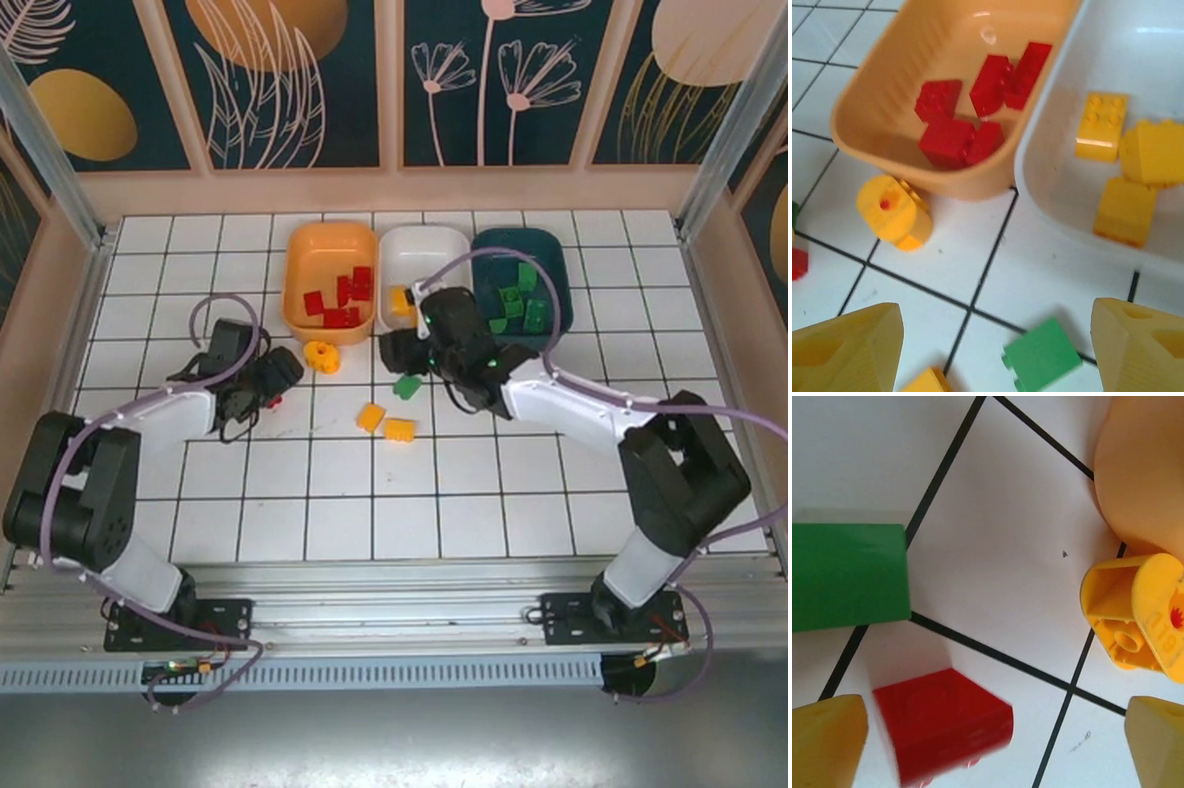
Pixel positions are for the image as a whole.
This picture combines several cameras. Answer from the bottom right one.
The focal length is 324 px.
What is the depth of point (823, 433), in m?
0.108
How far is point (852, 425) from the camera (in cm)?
11.2
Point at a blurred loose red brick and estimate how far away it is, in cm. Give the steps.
Position in the image: (948, 722)
Opposite edges: (891, 740), (1010, 704)
Size in pixels = sqrt((1010 - 891)^2 + (740 - 704)^2) = 124 px
Actual size: about 3.2 cm
Distance = focal length * actual size / size in pixels = 324 * 3.2 / 124 = 8.4 cm
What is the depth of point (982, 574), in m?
0.134
